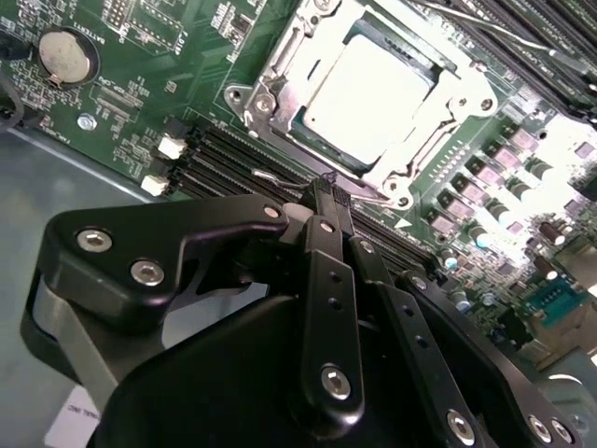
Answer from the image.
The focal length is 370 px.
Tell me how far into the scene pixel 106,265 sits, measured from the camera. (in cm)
6.9 cm
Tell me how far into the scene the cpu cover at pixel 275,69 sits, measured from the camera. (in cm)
14.9 cm
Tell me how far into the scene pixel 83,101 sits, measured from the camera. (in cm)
16.3 cm
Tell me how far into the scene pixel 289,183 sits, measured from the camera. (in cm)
17.7 cm
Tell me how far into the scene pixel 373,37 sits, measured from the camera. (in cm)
14.5 cm
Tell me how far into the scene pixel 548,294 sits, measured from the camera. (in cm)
20.5 cm
